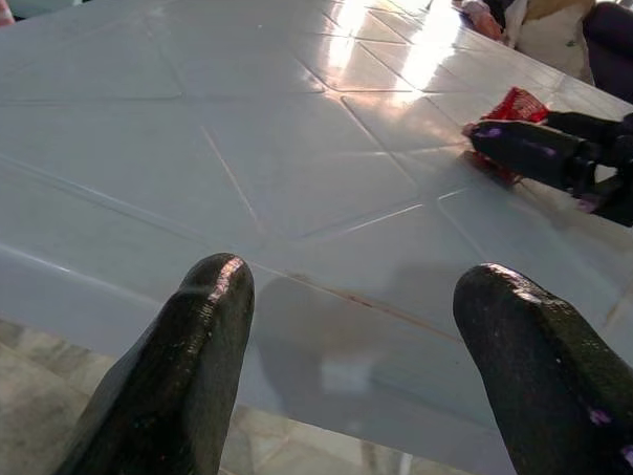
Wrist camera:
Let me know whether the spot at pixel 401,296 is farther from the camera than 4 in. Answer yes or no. yes
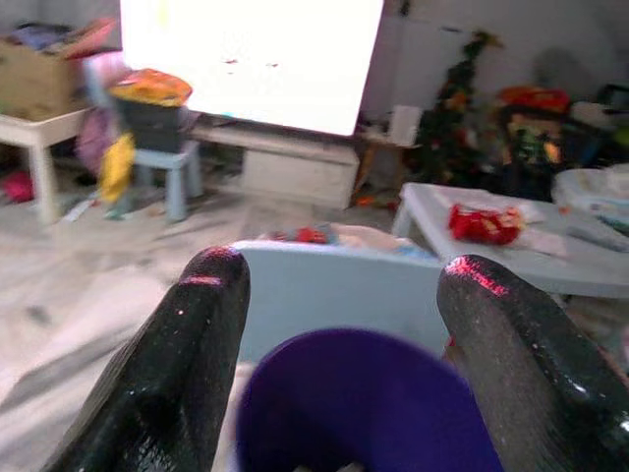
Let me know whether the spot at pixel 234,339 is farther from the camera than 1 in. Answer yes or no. yes
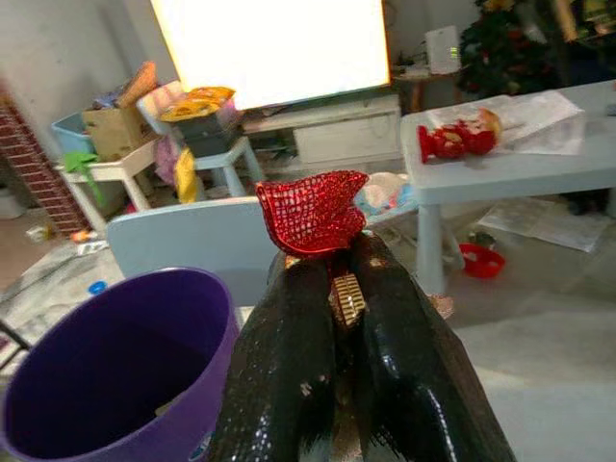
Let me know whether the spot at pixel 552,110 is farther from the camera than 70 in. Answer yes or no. no
